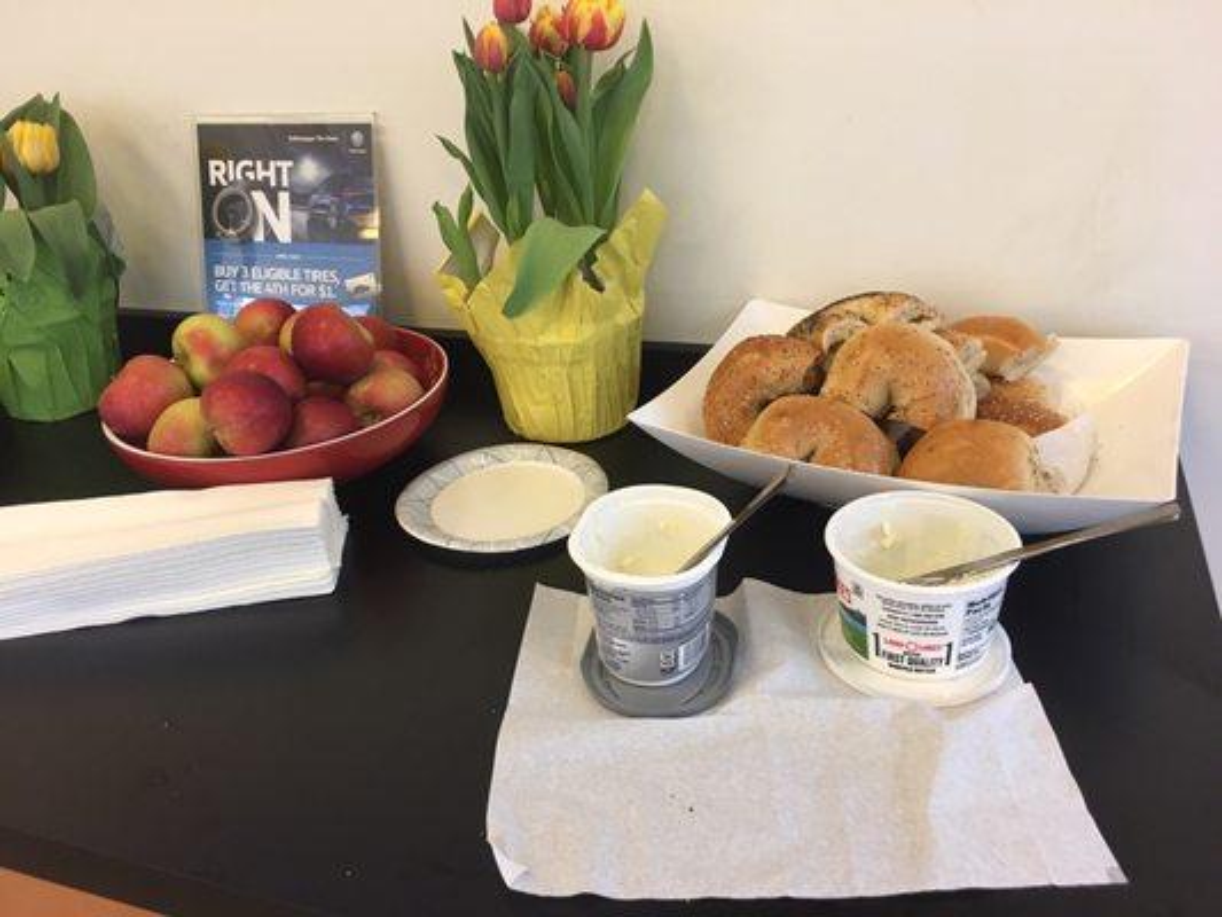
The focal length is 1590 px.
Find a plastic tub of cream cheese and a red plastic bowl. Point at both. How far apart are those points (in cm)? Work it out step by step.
Plastic tub of cream cheese: at (647, 578), depth ≈ 94.2 cm
Red plastic bowl: at (308, 457), depth ≈ 114.7 cm
Difference in the image plane ≈ 25.1 cm
Depth difference = 114.7 - 94.2 = 20.5 cm
Distance = √(difference in the image plane² + depth difference²) = √(25.1² + 20.5²) = 32.4 cm
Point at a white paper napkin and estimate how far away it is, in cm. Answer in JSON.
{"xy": [773, 778], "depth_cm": 91.3}
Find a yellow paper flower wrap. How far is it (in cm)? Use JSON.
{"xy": [567, 335], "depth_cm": 118.4}
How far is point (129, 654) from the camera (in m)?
1.052
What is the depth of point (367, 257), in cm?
133.5
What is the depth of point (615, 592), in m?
0.948
